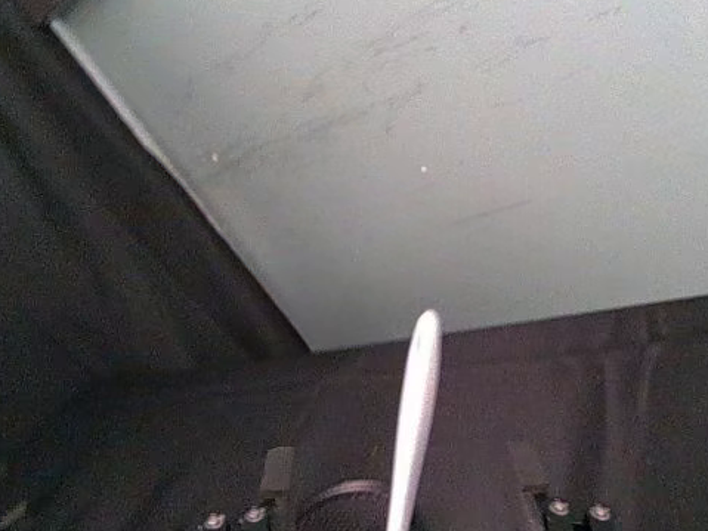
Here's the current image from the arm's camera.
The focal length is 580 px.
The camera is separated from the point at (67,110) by 90.1 centimeters.
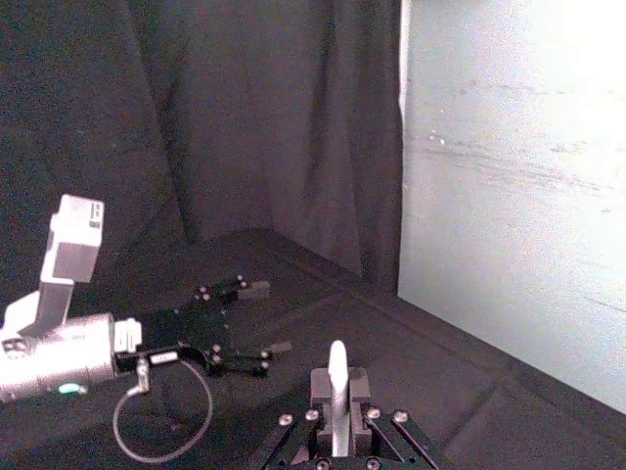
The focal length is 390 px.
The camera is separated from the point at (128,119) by 67.1 centimeters.
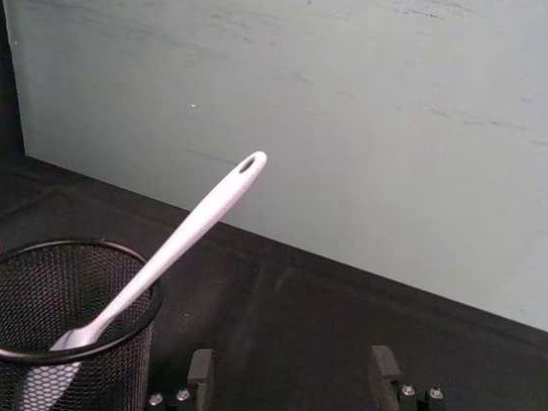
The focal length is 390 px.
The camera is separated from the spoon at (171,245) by 20.5 centimeters.
